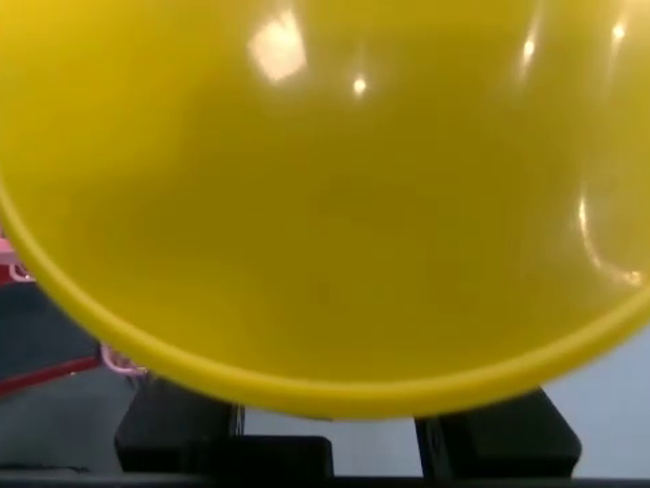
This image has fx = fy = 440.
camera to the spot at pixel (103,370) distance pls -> 38.3 in
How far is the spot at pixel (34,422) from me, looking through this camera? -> 35.5 in
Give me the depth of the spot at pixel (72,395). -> 37.0 in
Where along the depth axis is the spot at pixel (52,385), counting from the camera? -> 36.7 in
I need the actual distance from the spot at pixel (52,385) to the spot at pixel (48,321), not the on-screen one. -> 6.0 in
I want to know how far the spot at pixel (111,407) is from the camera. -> 37.6 in
